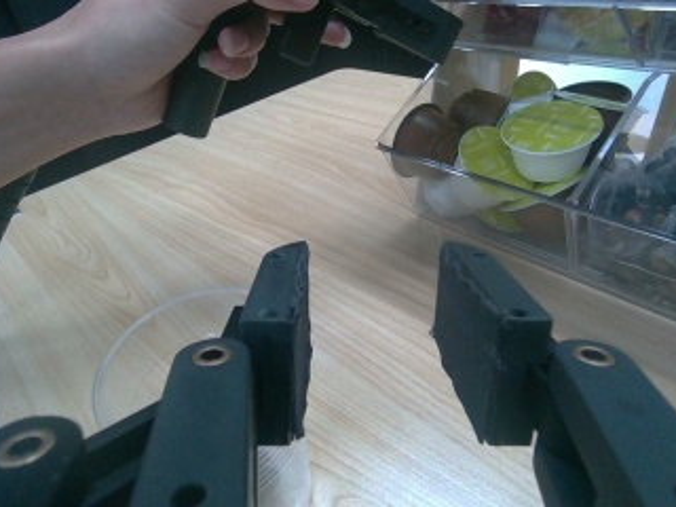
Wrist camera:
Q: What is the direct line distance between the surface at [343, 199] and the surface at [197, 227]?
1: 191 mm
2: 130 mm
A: 2
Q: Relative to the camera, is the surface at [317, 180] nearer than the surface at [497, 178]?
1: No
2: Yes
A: 1
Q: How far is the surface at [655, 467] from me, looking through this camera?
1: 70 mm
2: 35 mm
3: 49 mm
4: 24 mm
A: 3
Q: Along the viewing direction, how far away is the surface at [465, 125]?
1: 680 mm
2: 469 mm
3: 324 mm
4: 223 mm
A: 3
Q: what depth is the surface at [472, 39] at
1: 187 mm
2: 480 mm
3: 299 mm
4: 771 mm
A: 3
